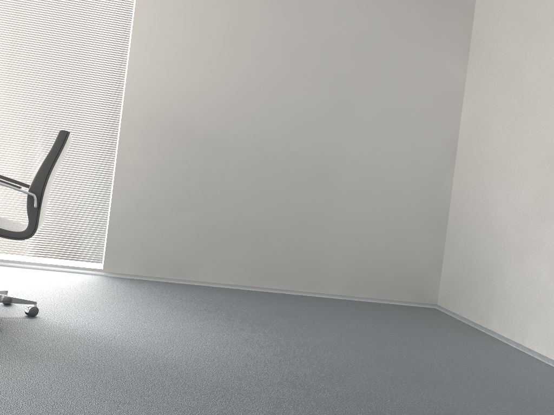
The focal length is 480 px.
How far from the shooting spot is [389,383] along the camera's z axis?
2320 millimetres

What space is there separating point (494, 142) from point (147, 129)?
2938 mm

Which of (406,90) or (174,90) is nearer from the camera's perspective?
(174,90)

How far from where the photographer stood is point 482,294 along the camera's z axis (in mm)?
3893

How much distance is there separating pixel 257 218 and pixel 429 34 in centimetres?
237

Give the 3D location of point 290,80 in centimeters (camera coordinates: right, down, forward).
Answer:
(12, -115, 434)

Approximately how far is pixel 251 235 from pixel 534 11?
2895 mm

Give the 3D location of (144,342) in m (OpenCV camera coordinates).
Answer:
(-0.69, 0.70, 2.49)

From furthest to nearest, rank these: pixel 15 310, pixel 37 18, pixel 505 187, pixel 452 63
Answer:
pixel 452 63 → pixel 37 18 → pixel 505 187 → pixel 15 310

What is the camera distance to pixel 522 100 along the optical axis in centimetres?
369

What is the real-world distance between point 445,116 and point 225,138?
6.87 feet

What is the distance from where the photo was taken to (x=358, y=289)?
4.48m

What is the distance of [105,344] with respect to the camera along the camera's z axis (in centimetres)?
238

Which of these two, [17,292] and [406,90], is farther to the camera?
[406,90]

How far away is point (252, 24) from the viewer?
428cm

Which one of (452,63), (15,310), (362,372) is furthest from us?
(452,63)

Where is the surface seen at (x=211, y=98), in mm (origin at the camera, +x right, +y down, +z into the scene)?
(-581, -969, 4243)

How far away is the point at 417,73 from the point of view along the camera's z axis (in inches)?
178

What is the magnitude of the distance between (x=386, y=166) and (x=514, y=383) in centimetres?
235

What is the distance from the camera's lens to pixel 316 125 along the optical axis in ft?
14.4

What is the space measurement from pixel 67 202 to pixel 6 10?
5.54 feet

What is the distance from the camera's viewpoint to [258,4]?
14.1ft
